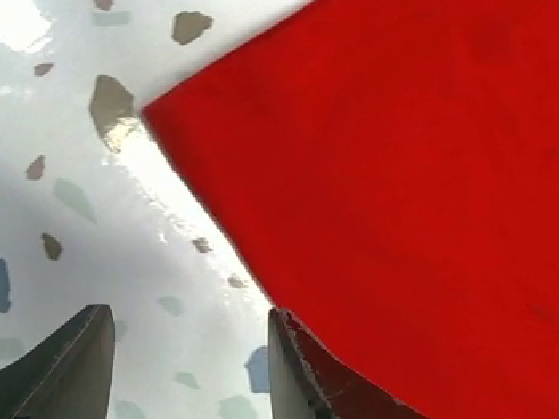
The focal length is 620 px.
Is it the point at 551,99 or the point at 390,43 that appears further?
the point at 551,99

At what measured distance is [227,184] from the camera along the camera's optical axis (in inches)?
7.26

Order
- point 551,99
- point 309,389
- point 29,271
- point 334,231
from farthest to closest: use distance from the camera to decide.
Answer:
point 551,99 > point 334,231 > point 29,271 > point 309,389

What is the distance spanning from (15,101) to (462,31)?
144 millimetres

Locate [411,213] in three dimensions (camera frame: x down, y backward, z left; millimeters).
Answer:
(1, -214, -44)

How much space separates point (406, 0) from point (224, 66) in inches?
2.58

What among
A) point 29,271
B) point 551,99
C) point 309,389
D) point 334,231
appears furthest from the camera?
point 551,99

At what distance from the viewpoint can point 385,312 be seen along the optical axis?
213mm

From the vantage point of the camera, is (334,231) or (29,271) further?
(334,231)

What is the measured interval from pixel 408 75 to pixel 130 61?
0.297 feet

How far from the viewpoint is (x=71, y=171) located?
166 mm

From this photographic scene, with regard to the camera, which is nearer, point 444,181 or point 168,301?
point 168,301

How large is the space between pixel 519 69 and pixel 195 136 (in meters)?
0.12

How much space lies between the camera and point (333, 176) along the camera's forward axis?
19.9 centimetres

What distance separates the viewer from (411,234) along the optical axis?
215mm

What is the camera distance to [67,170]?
0.542ft

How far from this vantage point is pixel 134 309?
178mm

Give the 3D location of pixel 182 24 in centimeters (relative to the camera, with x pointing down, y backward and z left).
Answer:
(-5.2, -17.4, 2.7)

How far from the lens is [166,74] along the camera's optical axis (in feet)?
0.57

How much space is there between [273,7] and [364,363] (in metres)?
0.12

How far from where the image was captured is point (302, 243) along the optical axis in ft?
0.65

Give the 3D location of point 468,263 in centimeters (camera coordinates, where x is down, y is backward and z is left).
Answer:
(1.9, -22.7, -6.7)

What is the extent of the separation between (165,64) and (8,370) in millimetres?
102
